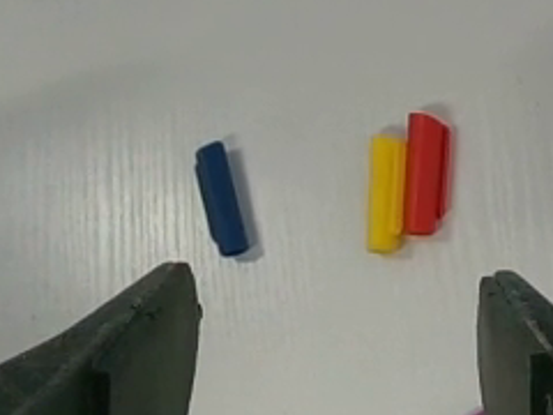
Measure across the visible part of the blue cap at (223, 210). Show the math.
Real size ≈ 4.2 cm
Endpoints: (207, 146), (234, 254)
Size in the image = √((234 − 207)² + (254 − 146)²) = 111 px
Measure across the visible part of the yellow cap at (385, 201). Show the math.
Real size ≈ 4.1 cm
Endpoints: (383, 252), (389, 135)
Size in the image = √((389 − 383)² + (252 − 135)²) = 117 px
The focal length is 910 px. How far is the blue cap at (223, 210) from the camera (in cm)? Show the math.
Distance from the camera = focal length × real size ÷ size in the image = 910 × 4.2 ÷ 111 = 34.4 cm
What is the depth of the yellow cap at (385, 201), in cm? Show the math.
Distance from the camera = focal length × real size ÷ size in the image = 910 × 4.1 ÷ 117 = 31.9 cm
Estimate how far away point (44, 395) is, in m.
0.090
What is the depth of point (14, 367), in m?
0.101
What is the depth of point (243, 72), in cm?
34.9
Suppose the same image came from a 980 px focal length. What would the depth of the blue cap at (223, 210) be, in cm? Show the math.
Distance from the camera = focal length × real size ÷ size in the image = 980 × 4.2 ÷ 111 = 37.1 cm
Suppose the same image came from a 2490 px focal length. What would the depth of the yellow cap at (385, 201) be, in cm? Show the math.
Distance from the camera = focal length × real size ÷ size in the image = 2490 × 4.1 ÷ 117 = 87.3 cm
